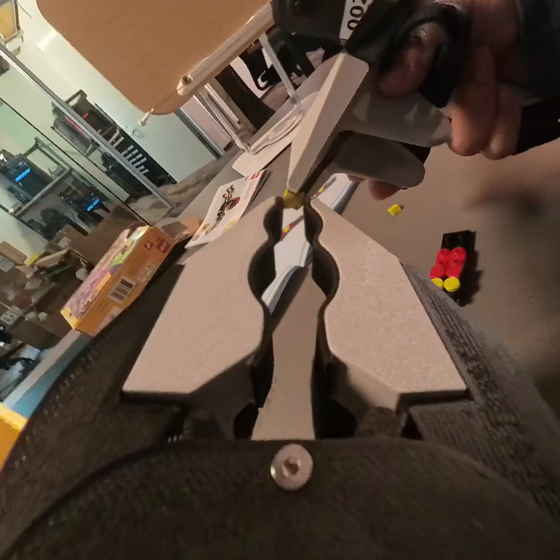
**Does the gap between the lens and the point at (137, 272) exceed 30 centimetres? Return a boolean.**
True

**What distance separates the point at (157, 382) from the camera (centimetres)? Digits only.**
7.0

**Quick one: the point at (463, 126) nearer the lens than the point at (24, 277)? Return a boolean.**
True

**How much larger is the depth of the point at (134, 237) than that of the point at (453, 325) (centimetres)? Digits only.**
42.7

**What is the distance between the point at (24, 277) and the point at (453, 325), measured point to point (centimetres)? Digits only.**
421.7

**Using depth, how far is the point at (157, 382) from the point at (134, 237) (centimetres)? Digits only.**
48.1

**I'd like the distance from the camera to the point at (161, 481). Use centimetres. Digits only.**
5.4

